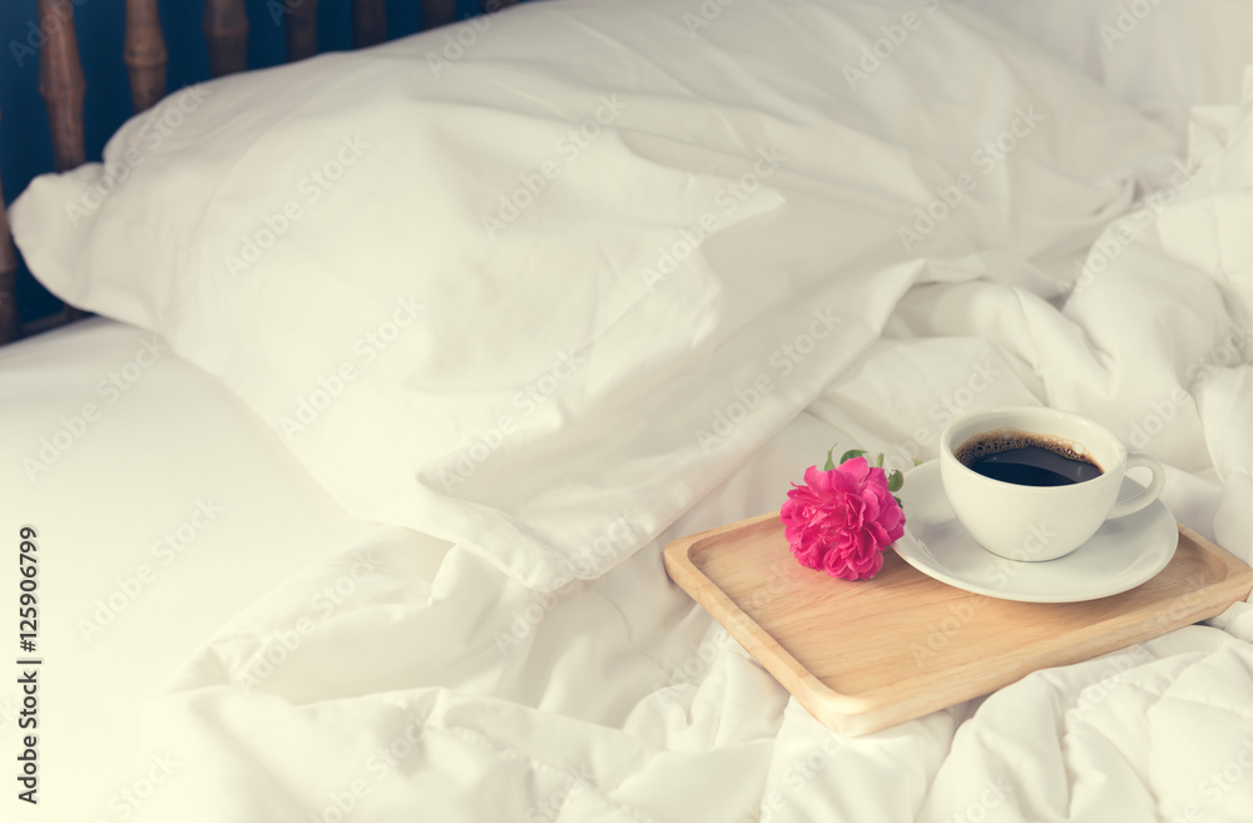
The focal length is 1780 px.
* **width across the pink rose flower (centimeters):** 6.1
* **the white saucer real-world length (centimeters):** 13.9
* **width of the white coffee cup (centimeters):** 7.7
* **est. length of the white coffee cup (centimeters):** 11.3
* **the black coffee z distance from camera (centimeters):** 92.3
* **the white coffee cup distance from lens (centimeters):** 89.1
